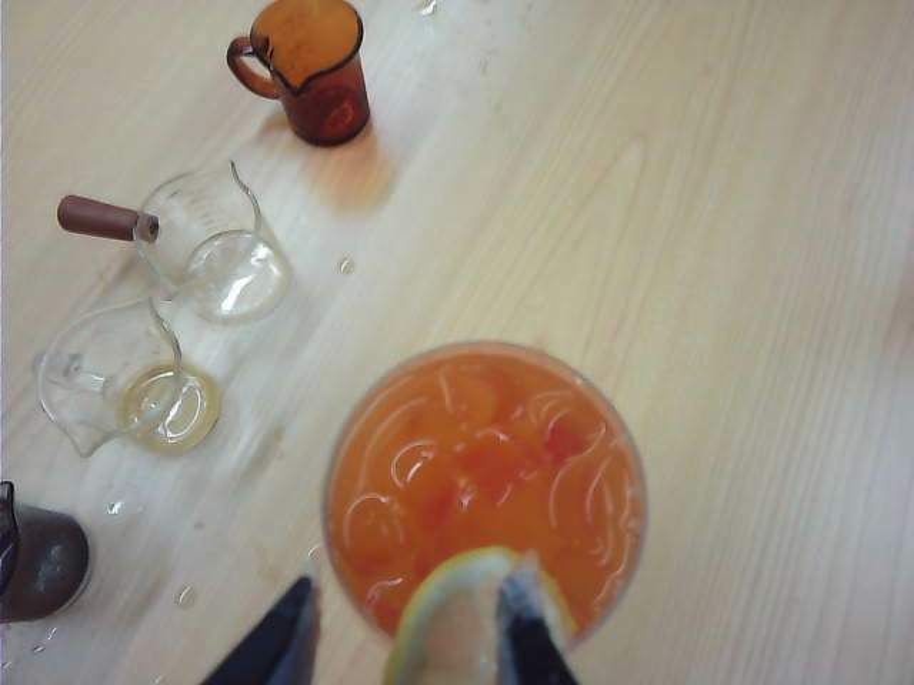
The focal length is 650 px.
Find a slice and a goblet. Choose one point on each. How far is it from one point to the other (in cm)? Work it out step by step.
Slice: at (436, 628), depth ≈ 10.2 cm
Goblet: at (487, 470), depth ≈ 15.0 cm
Difference across the image ≈ 1.8 cm
Depth difference = 15.0 - 10.2 = 4.8 cm
Distance = √(difference across the image² + depth difference²) = √(1.8² + 4.8²) = 5.1 cm
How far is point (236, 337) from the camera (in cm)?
35.3
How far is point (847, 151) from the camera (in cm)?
39.9
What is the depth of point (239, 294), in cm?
36.1
